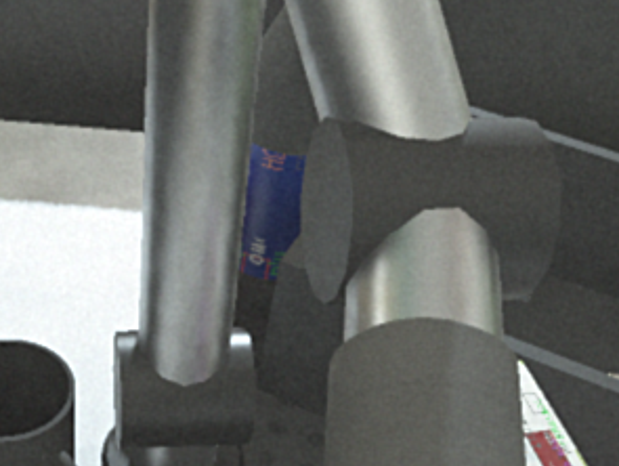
Depth comparison of the point at (525, 357) and the point at (382, 53): the farther is the point at (525, 357).
The distance between the lens and the point at (198, 49) is 43.3 cm.
In this image, the depth of the point at (542, 307) is roughly 81.1 cm.
The point at (152, 364) lies at roughly 51.8 cm from the camera.
The point at (590, 124) appears at a camera distance of 106.3 cm.
The point at (40, 349) appears at a camera distance of 54.9 cm.
From the point at (40, 349) to the point at (198, 49) it is 21.6 cm.
